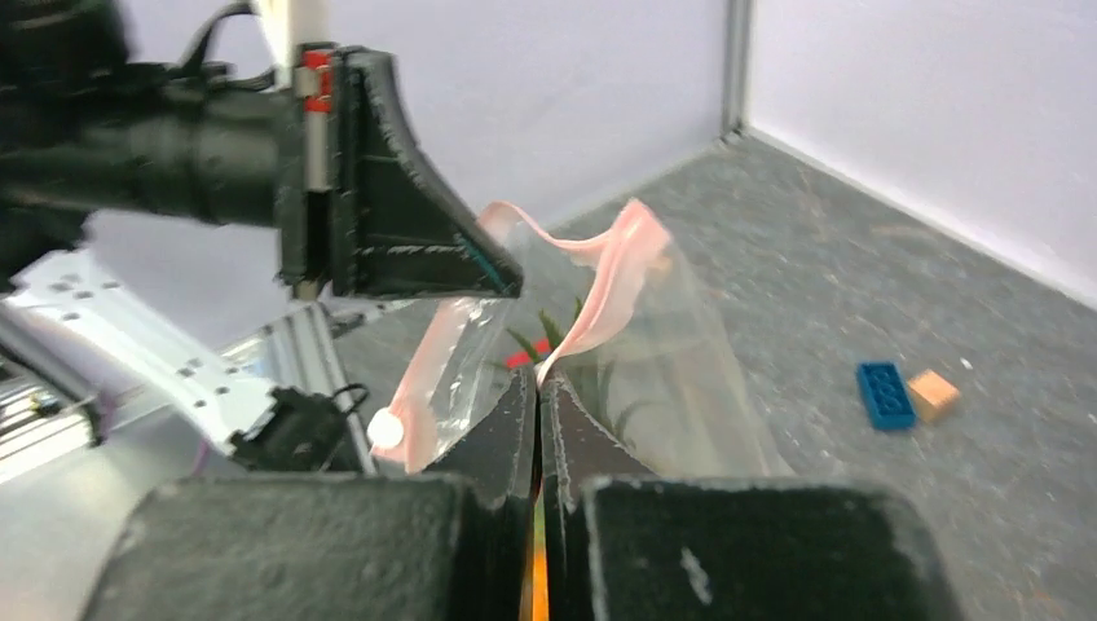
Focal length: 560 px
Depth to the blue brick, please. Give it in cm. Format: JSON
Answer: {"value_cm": 51.1}
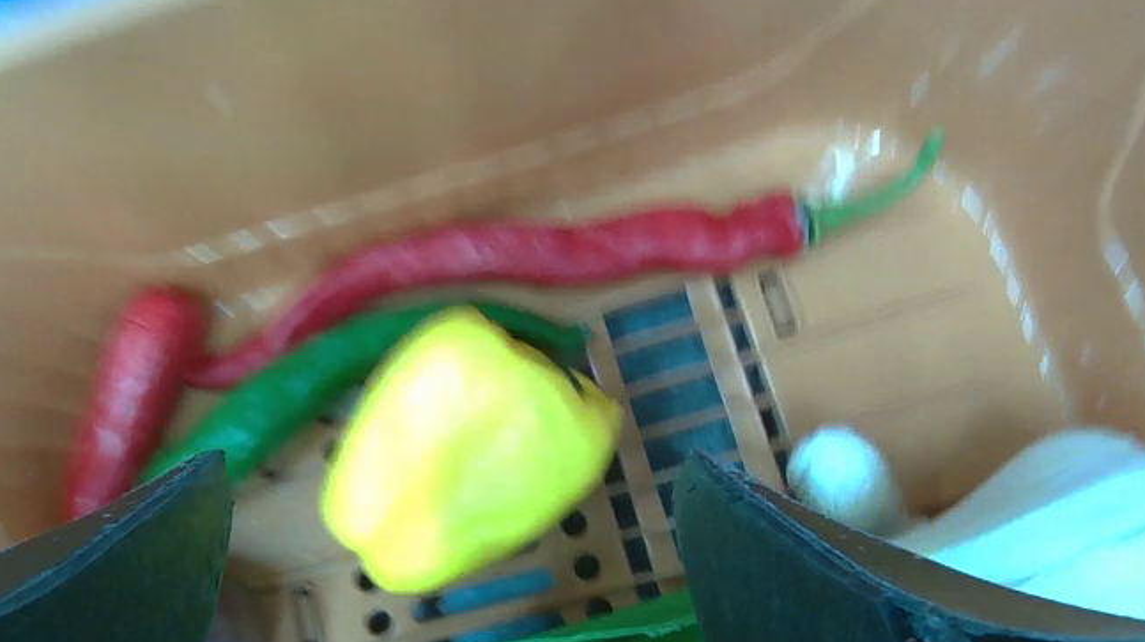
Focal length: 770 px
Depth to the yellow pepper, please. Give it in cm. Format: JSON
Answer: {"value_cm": 21.5}
